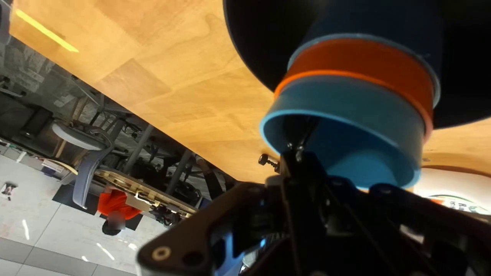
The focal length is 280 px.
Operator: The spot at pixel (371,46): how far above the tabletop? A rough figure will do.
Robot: Approx. 9 cm
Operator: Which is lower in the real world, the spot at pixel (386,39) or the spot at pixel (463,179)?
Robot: The spot at pixel (463,179)
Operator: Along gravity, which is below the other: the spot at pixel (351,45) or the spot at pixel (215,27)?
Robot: The spot at pixel (215,27)
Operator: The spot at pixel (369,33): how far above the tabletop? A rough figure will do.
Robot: Approx. 8 cm
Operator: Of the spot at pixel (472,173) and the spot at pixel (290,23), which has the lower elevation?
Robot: The spot at pixel (472,173)
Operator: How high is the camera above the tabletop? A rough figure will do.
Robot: Approx. 19 cm
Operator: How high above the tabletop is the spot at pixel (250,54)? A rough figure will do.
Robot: Approx. 6 cm
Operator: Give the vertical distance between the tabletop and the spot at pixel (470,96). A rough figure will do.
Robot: Approx. 6 cm
